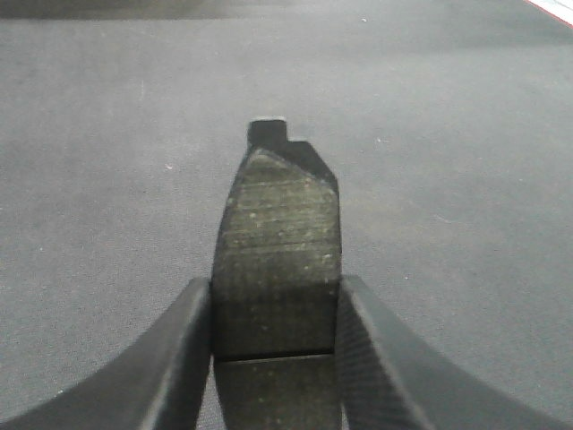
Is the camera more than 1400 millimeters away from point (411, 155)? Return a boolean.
false
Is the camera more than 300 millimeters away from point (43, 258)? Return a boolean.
true
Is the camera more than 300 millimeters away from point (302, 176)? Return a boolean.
false
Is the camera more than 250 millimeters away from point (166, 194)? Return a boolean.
true
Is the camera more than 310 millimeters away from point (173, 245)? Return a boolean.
true
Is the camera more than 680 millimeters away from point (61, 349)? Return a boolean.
false
